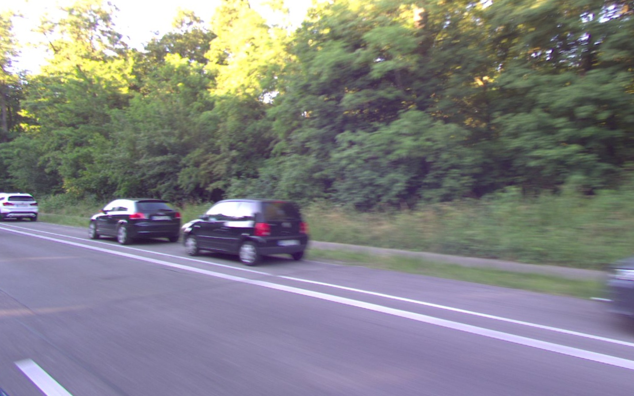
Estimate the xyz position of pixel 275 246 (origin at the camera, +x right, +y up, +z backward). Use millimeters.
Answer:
(-877, -1017, -9664)

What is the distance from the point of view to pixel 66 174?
3759 cm

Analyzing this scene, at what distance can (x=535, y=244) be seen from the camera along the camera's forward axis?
10611 mm

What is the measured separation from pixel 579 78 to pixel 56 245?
56.8 ft

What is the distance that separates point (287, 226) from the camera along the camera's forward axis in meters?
9.92

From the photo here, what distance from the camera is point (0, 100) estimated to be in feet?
185

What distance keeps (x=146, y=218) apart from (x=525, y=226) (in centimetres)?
1100

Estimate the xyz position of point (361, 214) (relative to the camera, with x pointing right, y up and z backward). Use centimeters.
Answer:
(176, -61, -1699)

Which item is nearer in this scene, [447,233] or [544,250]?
[544,250]

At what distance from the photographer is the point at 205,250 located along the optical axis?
35.9ft

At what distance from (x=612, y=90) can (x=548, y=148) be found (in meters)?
2.49

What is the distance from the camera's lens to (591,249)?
978 cm

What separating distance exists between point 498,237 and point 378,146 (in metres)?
7.15

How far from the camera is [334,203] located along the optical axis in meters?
17.5

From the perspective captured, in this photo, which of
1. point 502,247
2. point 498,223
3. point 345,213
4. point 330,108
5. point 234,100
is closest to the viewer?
point 502,247

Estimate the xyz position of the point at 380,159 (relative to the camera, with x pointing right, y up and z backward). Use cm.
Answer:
(285, 167, -1931)

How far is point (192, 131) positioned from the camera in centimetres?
2518

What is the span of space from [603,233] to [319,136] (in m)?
11.3

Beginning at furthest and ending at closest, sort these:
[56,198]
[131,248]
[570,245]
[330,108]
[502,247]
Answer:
[56,198] > [330,108] > [131,248] > [502,247] > [570,245]

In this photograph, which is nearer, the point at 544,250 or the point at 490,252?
the point at 544,250

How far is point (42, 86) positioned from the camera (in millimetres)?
45666

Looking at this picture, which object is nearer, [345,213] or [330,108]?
[345,213]

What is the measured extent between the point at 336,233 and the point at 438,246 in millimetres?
4118
